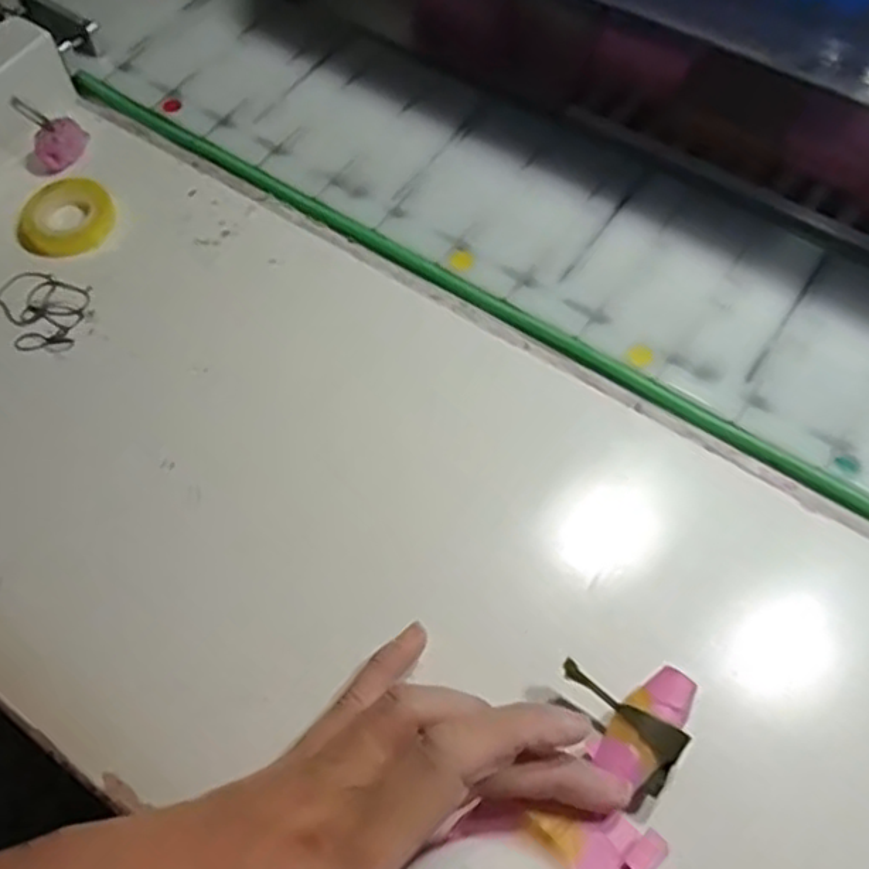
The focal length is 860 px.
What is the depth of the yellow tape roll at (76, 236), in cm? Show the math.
Edges: (17, 218), (116, 218)
Physical size ~ 5.1 cm
Size in the image = 116 - 17 = 99 px
Distance = focal length * physical size / size in the image = 860 * 5.1 / 99 = 44.3 cm
